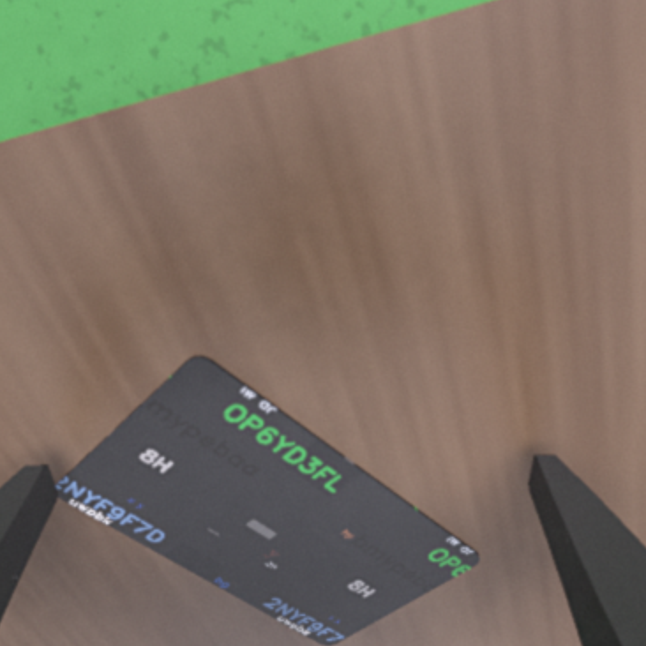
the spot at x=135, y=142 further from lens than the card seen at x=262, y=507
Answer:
nope
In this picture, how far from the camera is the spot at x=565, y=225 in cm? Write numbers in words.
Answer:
ten centimetres
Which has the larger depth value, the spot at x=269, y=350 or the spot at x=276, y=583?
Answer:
the spot at x=276, y=583
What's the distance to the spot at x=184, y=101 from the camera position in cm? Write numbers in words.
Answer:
nine centimetres
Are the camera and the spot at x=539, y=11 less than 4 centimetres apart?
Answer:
nope
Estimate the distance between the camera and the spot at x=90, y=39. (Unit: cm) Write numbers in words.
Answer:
nine centimetres
